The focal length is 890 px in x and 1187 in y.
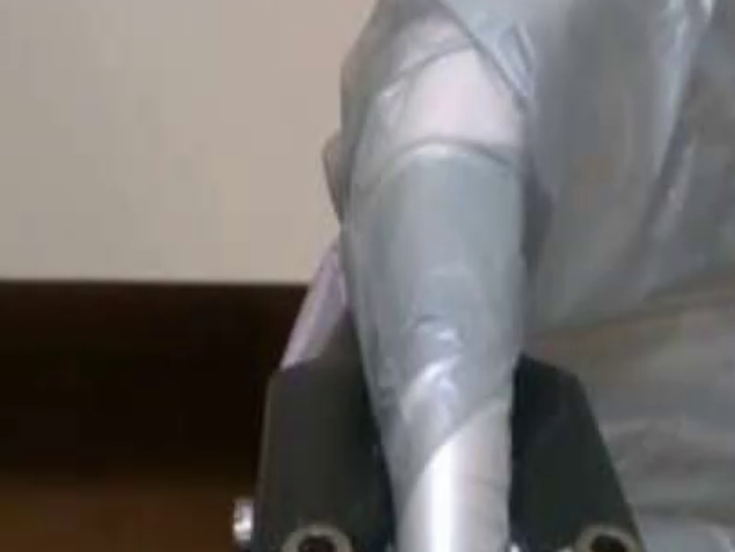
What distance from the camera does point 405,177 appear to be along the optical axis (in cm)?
12.2

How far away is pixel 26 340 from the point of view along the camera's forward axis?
0.62 m

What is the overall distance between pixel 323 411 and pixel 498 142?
0.04 metres

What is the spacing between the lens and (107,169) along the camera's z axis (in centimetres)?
25.0

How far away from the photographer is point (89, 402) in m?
0.61

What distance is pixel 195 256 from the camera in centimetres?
26.8

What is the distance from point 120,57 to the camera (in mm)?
240

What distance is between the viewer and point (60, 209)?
251 millimetres

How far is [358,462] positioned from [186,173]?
15.5 cm

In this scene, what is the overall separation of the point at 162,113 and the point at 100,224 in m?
0.03

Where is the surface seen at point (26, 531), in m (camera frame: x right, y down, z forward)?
(-0.205, 0.115, 0.519)

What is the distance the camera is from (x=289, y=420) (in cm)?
12.2

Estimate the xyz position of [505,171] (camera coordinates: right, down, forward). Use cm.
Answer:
(1.9, -1.1, 12.3)

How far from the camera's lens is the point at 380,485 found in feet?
0.37

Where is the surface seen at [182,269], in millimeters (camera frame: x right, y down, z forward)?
(-57, -1, 269)
